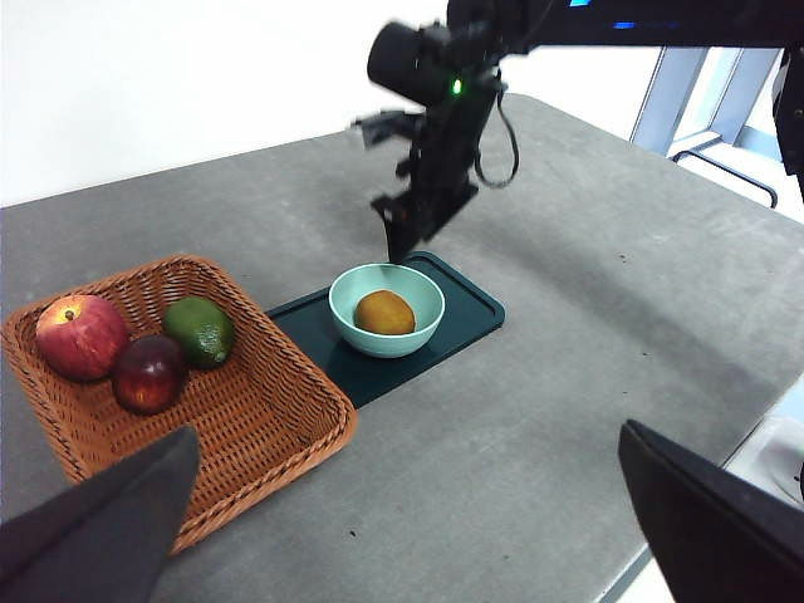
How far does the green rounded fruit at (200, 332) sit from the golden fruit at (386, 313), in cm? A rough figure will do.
18 centimeters
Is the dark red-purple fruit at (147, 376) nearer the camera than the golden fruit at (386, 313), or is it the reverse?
The dark red-purple fruit
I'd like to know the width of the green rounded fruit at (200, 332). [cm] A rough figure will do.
5 centimeters
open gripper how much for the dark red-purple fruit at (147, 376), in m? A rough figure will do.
0.06 meters
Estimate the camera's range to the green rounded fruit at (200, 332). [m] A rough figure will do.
0.52 meters
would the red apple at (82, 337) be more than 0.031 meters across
Yes
